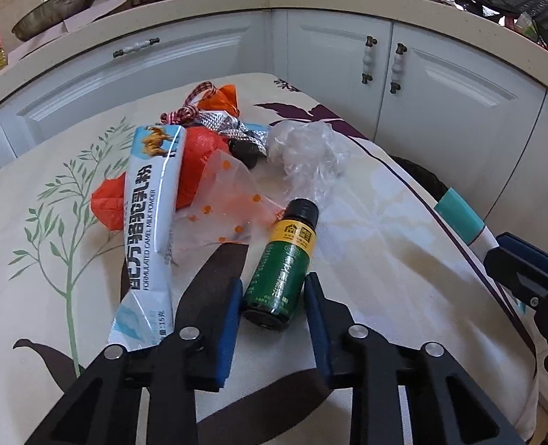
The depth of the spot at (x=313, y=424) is 3.3 in.
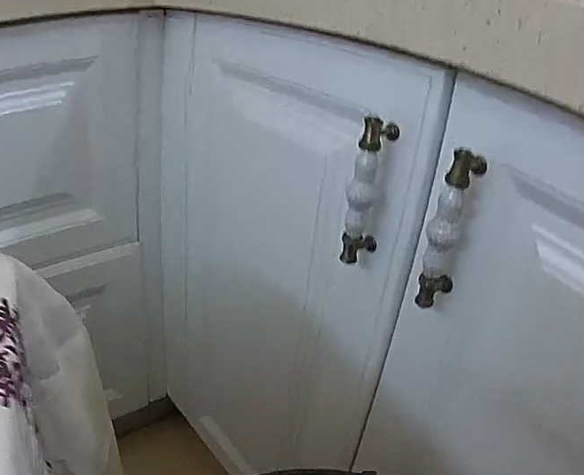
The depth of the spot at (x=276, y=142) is 20.1 in.
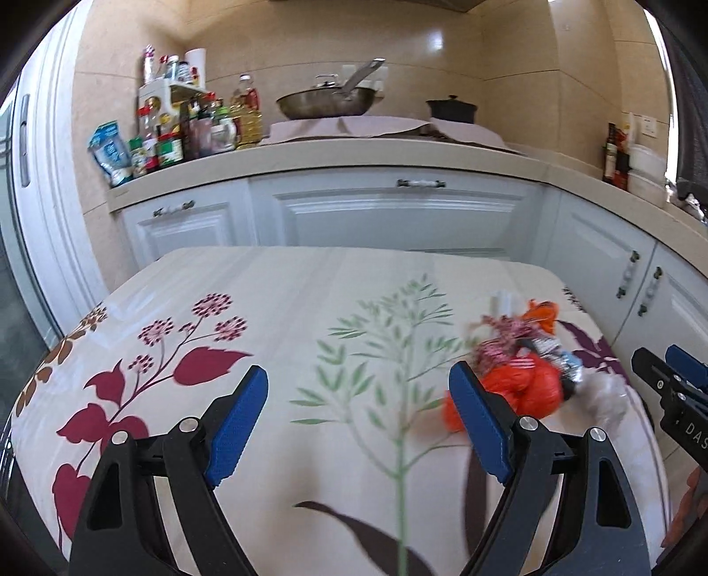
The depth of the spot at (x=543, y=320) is 8.9 in.
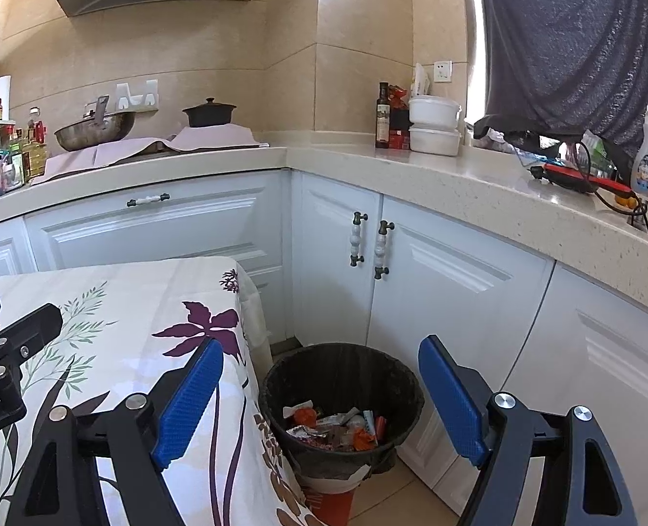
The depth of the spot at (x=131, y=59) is 33.6 in.
